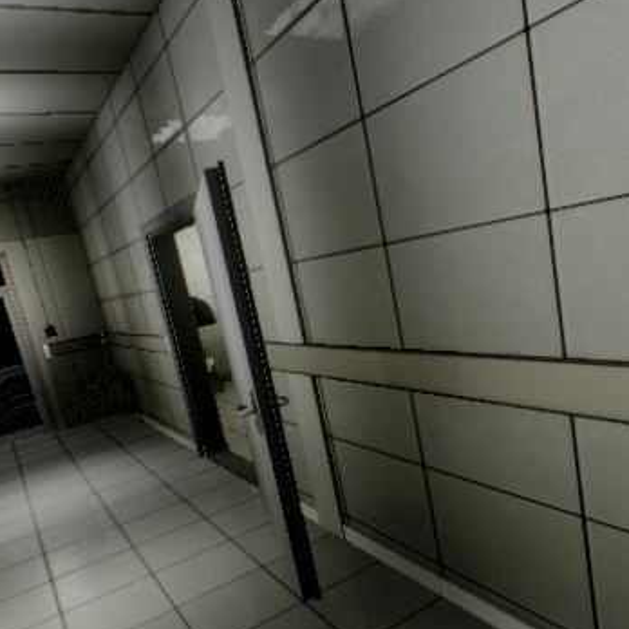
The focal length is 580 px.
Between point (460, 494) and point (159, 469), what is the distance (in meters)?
3.82

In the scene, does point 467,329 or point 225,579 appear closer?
point 467,329

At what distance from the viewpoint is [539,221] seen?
171cm

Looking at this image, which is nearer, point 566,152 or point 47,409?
point 566,152

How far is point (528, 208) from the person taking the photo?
1.74 m

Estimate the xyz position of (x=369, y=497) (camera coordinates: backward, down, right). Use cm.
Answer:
(-295, 98, 30)

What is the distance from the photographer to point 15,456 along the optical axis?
283 inches

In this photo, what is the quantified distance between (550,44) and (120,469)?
5.34 m

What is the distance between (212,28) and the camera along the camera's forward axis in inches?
129

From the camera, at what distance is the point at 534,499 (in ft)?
6.33

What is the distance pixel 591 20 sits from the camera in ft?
4.83

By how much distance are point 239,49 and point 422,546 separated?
2.58m

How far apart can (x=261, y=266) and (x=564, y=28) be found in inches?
87.2

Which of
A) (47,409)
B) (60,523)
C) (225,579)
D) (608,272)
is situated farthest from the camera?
(47,409)

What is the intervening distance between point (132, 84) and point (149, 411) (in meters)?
4.00

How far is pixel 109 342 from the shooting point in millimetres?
8258

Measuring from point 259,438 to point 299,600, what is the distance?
2.75ft

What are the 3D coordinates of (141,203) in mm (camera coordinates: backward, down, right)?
(-5336, -925, -1477)

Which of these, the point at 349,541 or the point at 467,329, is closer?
the point at 467,329

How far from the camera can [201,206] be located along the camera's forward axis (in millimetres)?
3111

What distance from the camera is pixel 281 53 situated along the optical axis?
2.79 metres

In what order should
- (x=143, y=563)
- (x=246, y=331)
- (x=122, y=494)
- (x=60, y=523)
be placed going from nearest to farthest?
1. (x=246, y=331)
2. (x=143, y=563)
3. (x=60, y=523)
4. (x=122, y=494)

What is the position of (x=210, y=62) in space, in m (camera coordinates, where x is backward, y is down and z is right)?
(-3.46, -1.37, -0.56)
